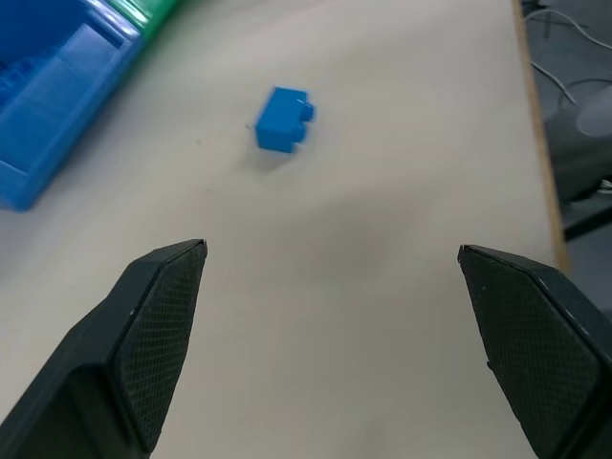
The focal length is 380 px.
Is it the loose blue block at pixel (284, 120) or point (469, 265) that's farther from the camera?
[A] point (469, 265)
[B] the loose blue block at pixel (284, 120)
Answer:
B
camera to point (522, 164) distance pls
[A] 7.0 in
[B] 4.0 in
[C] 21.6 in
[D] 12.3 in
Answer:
A
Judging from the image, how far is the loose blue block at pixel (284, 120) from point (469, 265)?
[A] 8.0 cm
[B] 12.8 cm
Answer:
B
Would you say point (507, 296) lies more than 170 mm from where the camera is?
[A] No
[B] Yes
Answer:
A
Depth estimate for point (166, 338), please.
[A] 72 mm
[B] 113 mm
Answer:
A
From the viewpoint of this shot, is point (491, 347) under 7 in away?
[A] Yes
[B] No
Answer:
A
